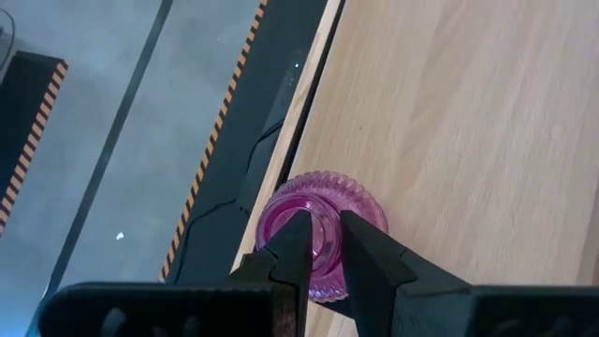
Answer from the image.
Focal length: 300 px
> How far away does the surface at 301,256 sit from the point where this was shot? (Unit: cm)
About 7.2 centimetres.
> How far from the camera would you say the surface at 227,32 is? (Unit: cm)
It's roughly 151.3 centimetres from the lens.
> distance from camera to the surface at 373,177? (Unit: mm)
It's 223 millimetres away.
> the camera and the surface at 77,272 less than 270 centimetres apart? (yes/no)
Yes.
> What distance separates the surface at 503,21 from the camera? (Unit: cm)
21.7 centimetres from the camera.
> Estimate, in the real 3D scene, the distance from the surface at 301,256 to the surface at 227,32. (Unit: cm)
Roughly 165.1 centimetres.
